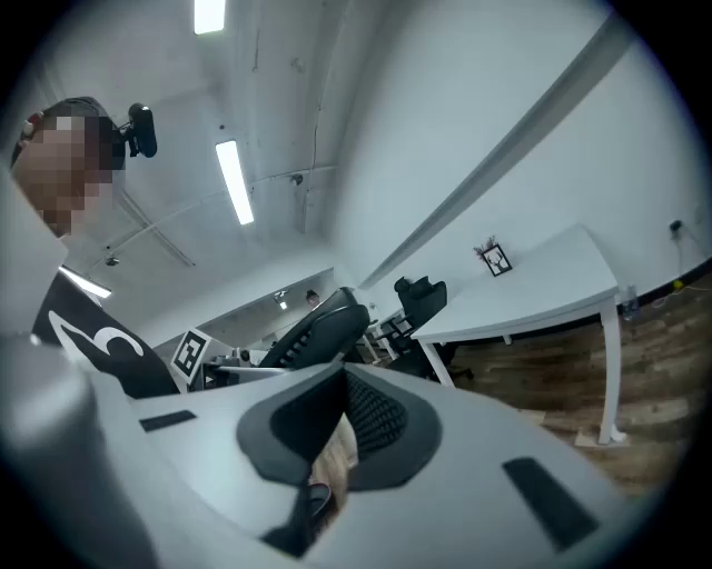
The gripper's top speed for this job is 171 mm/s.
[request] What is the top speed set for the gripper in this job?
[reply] The gripper's top speed is set to 171 mm/s.
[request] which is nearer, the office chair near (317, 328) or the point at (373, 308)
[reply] the office chair near (317, 328)
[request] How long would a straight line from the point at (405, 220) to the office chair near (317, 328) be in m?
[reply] 1.65 m
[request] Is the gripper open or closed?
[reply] It looks partly open
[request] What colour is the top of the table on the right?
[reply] The top of the table on the right is white.
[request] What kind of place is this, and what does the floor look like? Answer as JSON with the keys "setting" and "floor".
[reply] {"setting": "indoor office or workspace", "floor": "brown wood-look planks"}
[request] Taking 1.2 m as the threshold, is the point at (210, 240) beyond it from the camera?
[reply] yes
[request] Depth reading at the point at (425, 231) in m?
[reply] 1.59 m
